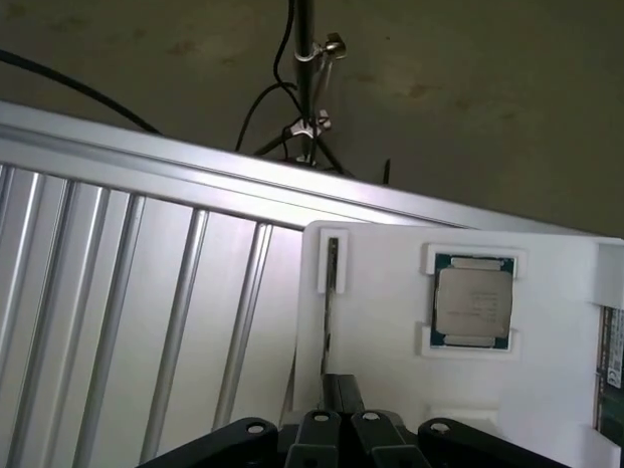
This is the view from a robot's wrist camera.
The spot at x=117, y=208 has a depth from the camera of 23.7 cm.
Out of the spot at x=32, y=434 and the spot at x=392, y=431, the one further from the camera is the spot at x=32, y=434.
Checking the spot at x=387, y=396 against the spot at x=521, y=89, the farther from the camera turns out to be the spot at x=521, y=89.
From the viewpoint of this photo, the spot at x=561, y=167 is 110.6 cm away.
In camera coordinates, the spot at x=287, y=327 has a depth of 24.0 cm.
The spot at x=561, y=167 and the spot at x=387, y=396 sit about 112.8 cm from each other.
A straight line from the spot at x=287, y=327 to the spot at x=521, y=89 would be 116.2 cm long.
